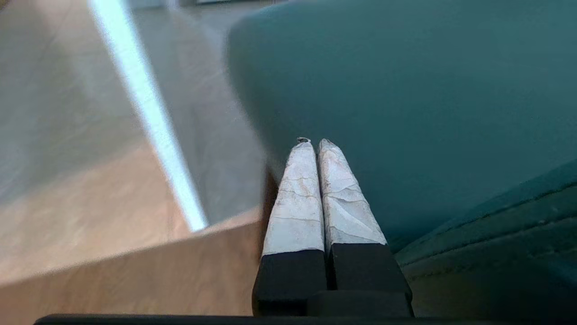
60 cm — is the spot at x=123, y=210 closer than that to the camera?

No.

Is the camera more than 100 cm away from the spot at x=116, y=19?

No.

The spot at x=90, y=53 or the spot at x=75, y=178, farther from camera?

The spot at x=90, y=53.

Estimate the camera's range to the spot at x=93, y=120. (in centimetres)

~114.1 cm.

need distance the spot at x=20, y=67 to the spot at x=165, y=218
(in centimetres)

~127.3 cm.

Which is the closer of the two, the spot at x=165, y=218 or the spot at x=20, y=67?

The spot at x=165, y=218.

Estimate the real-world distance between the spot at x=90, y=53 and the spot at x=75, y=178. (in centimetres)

~87.8 cm.

